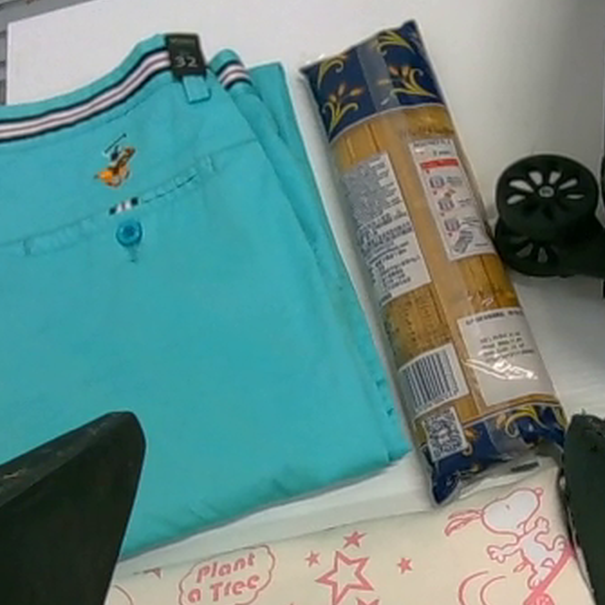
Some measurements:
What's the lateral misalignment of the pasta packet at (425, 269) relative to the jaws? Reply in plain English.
Seen from the wrist camera, the pasta packet at (425, 269) is offset from the fingertips by 3.1cm to the right.
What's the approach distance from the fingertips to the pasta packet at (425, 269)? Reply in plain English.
In the gripper's forward direction, the gap from the tips to the pasta packet at (425, 269) measures 18.8cm.
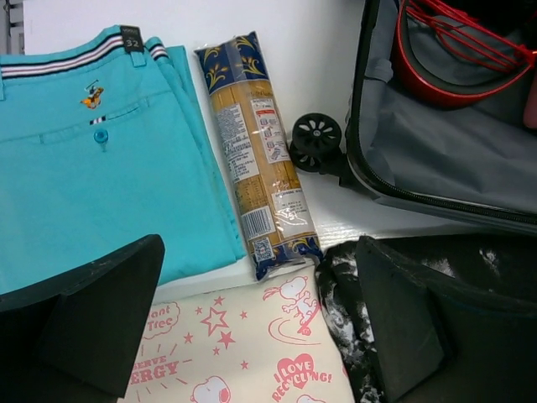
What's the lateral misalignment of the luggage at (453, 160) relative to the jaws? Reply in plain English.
Seen from the wrist camera, the luggage at (453, 160) is offset from the fingertips by 20.5cm to the right.
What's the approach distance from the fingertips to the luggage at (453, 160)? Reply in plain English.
In the gripper's forward direction, the gap from the tips to the luggage at (453, 160) measures 17.9cm.
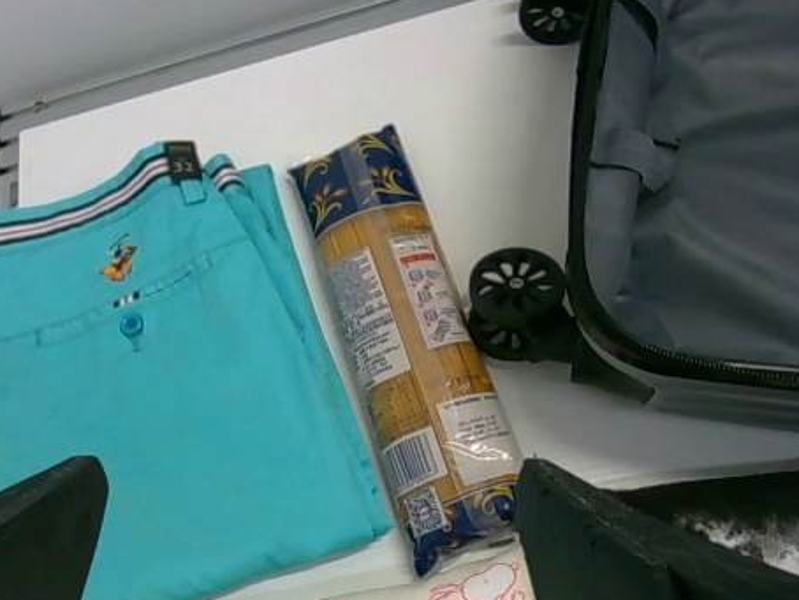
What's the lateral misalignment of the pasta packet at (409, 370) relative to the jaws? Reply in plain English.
Seen from the wrist camera, the pasta packet at (409, 370) is offset from the fingertips by 4.8cm to the right.
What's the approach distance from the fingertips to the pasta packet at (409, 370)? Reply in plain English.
In the gripper's forward direction, the gap from the tips to the pasta packet at (409, 370) measures 17.5cm.
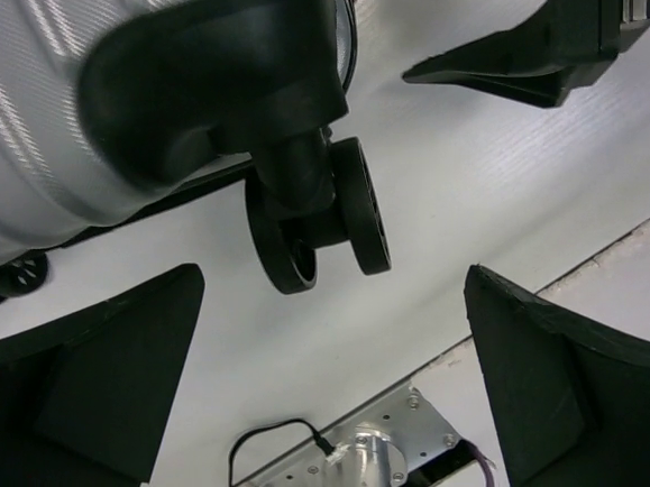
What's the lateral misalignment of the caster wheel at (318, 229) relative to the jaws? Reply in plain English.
Seen from the wrist camera, the caster wheel at (318, 229) is offset from the fingertips by 0.6cm to the left.
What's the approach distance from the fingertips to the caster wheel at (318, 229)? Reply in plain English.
In the gripper's forward direction, the gap from the tips to the caster wheel at (318, 229) measures 3.1cm.
